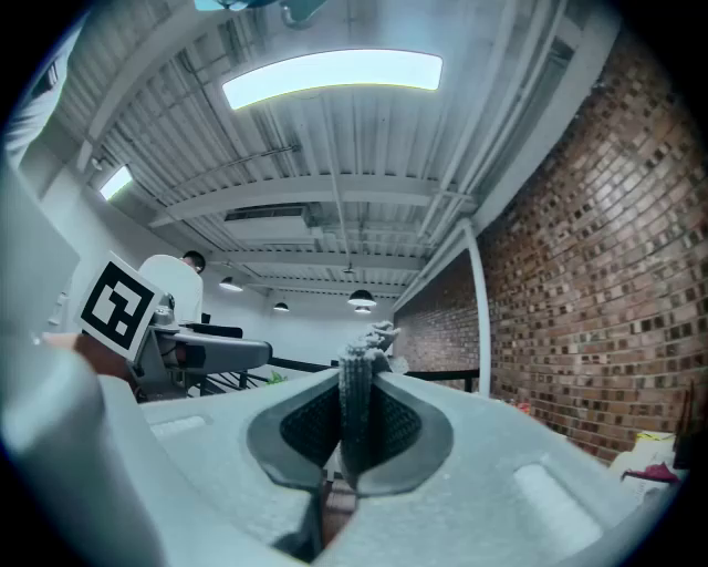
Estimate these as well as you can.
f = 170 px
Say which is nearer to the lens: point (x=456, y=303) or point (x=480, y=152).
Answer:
Comparing how far point (x=456, y=303) and point (x=480, y=152) are from the camera, the nearer is point (x=480, y=152).
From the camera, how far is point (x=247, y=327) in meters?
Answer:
In this image, the depth of point (x=247, y=327) is roughly 5.32 metres.
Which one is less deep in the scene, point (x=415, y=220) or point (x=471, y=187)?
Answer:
Measured from the camera, the closer of point (x=415, y=220) and point (x=471, y=187) is point (x=471, y=187).
